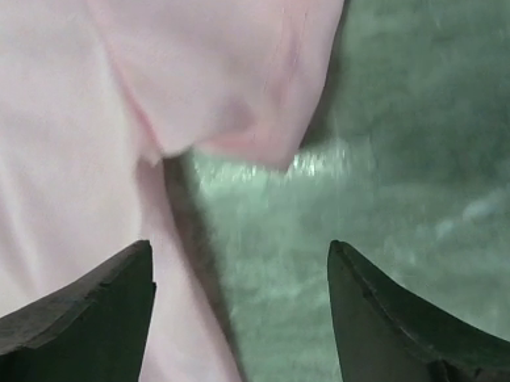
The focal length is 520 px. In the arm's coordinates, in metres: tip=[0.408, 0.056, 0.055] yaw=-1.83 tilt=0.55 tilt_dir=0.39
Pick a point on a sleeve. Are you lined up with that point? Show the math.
Sleeve: at (221, 8)
Where the gripper would land: (285, 192)
Error right in the picture ≈ -0.020 m
Error up in the picture ≈ 0.063 m
Picture right, in the arm's axes = (cos(yaw), sin(yaw)) = (cos(-1.83), sin(-1.83)) = (-0.256, -0.967)
Picture up, in the arm's axes = (-sin(yaw), cos(yaw)) = (0.967, -0.256)
Move = error right × picture right + error up × picture up = -0.020 × (-0.256, -0.967) + 0.063 × (0.967, -0.256) = (0.066, 0.003) m
Goal = tip + move = (0.408, 0.056) + (0.066, 0.003) = (0.474, 0.059) m
Distance to move = √(0.066² + 0.003²) = 0.066 m
Lined up (within 0.02 m)? 0.066 ≥ 0.02, so no
